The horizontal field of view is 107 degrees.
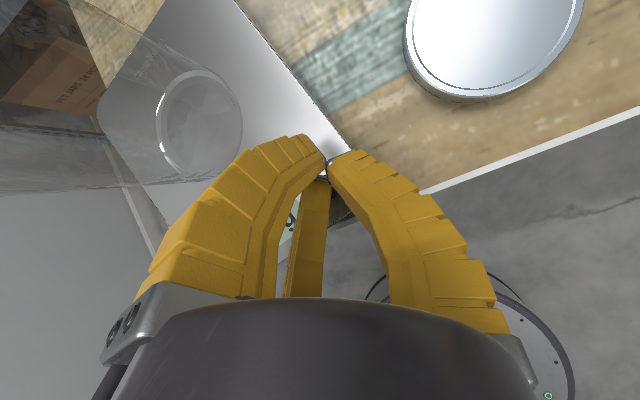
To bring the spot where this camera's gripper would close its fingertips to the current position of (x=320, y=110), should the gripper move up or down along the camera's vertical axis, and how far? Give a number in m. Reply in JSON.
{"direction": "up", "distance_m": 0.045}

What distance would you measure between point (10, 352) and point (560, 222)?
1724 millimetres

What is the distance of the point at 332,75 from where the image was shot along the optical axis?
17.7 cm

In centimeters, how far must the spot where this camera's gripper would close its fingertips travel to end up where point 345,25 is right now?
11.4

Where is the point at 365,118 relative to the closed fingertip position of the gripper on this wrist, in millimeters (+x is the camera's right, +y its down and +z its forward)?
(32, -43, 39)

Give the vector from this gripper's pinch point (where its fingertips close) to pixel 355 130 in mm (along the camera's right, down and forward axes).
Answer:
(25, -35, 43)

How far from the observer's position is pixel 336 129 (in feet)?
0.54

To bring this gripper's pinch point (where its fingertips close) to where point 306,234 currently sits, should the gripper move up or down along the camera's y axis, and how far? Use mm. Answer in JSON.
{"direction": "down", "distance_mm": 33}

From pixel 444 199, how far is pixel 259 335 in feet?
3.11

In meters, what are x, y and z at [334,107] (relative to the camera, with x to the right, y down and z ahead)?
(0.011, -0.069, 0.179)

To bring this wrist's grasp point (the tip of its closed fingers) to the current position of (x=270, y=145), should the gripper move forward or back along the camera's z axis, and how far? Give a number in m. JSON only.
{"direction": "back", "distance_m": 0.045}

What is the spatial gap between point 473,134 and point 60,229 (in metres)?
1.32

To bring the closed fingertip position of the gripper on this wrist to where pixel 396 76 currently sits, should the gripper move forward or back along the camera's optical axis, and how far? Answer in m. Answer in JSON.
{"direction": "forward", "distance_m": 0.030}

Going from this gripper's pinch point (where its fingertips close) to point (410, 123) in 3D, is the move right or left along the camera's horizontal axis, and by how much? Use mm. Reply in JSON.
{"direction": "right", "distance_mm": 61}

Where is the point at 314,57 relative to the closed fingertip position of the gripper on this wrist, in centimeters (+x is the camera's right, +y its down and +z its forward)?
(-0.6, -9.0, 4.4)

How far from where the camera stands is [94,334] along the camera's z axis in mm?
870

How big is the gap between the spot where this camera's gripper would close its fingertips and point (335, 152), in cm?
3.6

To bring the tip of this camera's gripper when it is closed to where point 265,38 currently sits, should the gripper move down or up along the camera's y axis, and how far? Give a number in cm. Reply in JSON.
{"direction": "up", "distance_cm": 9.8}

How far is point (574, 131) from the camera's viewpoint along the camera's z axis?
142 mm

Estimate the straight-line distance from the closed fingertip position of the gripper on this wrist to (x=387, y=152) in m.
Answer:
0.06
